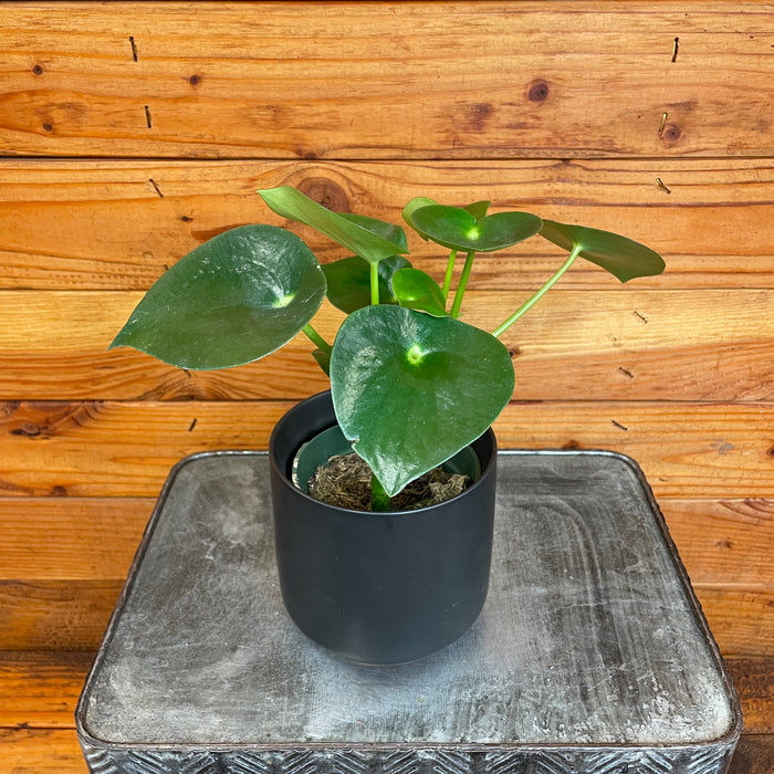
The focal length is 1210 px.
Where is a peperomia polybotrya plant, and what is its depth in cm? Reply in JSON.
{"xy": [385, 323], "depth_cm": 61.3}
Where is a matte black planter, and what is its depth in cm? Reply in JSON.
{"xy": [379, 556], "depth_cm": 66.9}
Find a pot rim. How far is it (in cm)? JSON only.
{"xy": [377, 514], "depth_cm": 65.5}
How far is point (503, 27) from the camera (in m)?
0.821
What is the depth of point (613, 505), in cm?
87.5
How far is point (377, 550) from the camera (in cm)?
66.7
